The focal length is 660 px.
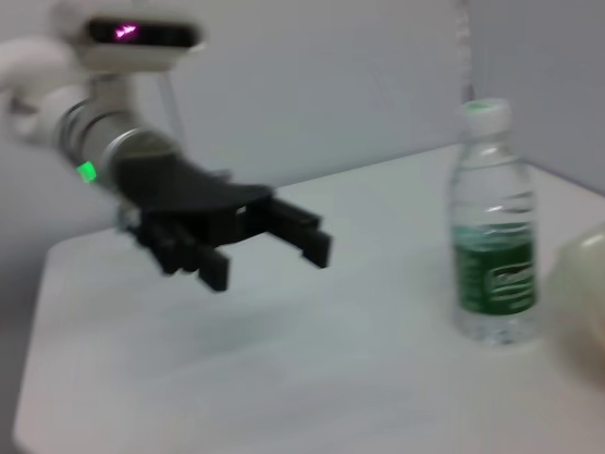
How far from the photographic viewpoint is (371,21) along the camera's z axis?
2.790 ft

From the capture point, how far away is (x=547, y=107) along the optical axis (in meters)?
0.760

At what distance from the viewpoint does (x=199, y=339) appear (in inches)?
22.11

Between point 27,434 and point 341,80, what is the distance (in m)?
0.579

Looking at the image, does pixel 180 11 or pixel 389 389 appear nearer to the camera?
pixel 389 389

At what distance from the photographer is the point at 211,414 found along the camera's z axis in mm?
466

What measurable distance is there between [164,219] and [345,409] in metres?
0.181

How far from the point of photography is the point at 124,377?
525mm

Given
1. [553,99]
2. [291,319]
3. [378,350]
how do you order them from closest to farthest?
1. [378,350]
2. [291,319]
3. [553,99]

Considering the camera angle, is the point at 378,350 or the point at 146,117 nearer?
the point at 378,350

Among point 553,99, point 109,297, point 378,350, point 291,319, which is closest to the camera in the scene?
point 378,350

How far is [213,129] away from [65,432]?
0.478 m

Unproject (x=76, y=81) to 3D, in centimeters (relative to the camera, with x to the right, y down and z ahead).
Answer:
(-15.6, -10.1, 46.0)

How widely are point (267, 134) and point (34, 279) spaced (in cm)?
35.4

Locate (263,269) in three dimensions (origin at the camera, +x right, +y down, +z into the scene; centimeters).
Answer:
(-3.9, 4.3, 66.7)

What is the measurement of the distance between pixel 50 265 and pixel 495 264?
0.519 m

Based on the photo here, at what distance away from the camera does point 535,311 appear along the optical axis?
48.7 cm

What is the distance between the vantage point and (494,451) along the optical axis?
15.49 inches

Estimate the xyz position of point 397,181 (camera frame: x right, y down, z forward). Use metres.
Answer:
(0.122, -0.059, 0.844)

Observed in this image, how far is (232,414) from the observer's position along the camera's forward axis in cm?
46.3

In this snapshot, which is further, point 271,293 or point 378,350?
point 271,293

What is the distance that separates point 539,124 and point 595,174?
10.7 cm

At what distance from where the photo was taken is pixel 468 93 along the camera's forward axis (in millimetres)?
917
